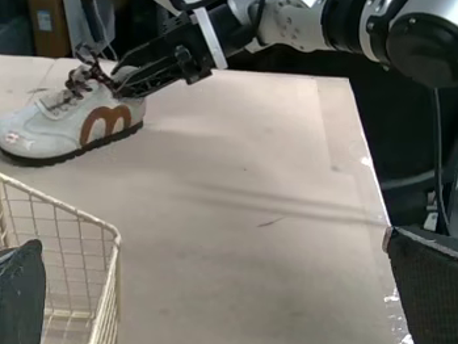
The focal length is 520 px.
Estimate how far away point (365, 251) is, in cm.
42.2
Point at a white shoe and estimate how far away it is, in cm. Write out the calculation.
Position in the image: (74, 120)
Edge pixels: (51, 94), (88, 150)
Apparent span = √((88 − 51)² + (150 − 94)²) = 67 px
True span ≈ 6.4 cm
Depth = focal length × true span / apparent span = 520 × 6.4 / 67 = 49.7 cm
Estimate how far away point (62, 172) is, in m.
0.50
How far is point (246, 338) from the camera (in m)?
0.35
